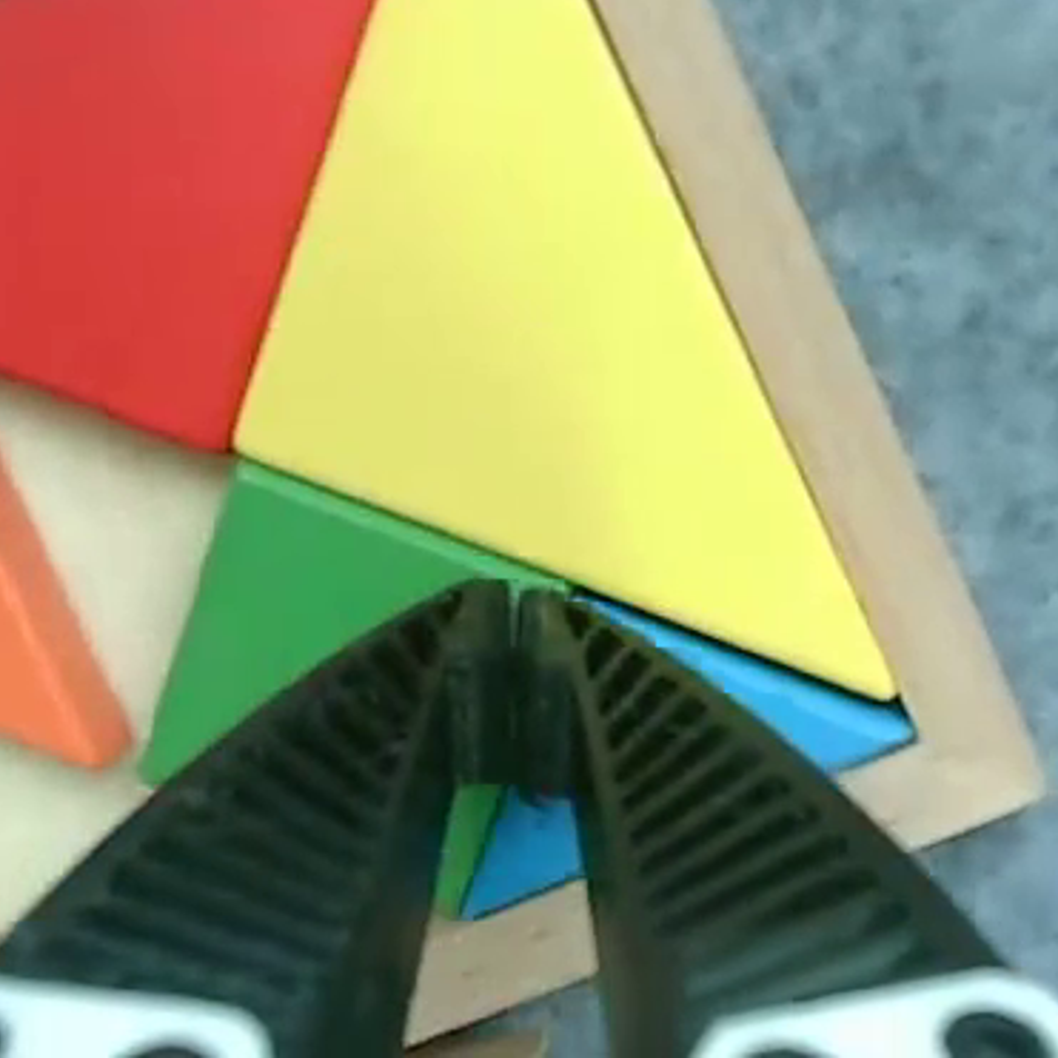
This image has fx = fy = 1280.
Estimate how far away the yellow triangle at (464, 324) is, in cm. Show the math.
Actual span ≈ 4.8 cm
Endpoints: (234, 428), (687, 224)
Span in the image = √((687 − 234)² + (428 − 224)²) = 497 px
Depth = focal length × actual span / span in the image = 1280 × 4.8 / 497 = 12.4 cm
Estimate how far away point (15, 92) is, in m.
0.125
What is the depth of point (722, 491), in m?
0.122
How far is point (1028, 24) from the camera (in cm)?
12.3
